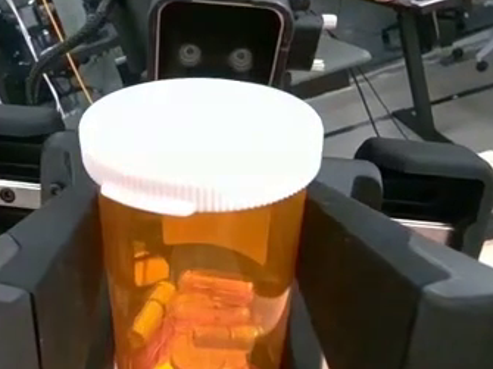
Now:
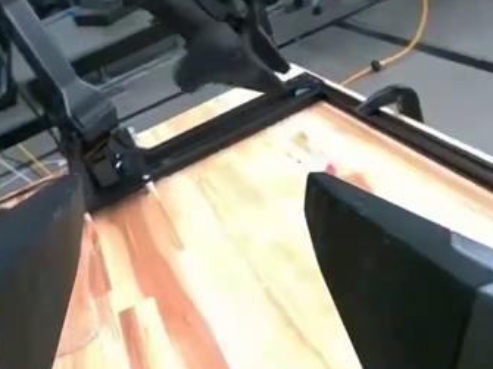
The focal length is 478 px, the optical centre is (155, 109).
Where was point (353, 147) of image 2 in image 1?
out of view
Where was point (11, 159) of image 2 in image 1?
hidden
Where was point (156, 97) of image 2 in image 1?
hidden
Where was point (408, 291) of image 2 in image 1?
on the gripper
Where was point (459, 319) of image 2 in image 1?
on the gripper
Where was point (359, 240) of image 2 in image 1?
on the gripper
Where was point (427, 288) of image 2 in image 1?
on the gripper
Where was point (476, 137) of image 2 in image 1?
out of view
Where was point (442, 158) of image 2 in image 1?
out of view
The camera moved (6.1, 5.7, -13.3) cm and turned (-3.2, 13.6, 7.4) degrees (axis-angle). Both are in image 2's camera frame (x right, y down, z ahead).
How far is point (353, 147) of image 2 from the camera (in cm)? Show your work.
In image 1: out of view, so can't triangulate
Depth by eye: about 64.0 cm
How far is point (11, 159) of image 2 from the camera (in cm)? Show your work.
In image 1: hidden, so can't triangulate
Depth by eye: about 111.1 cm
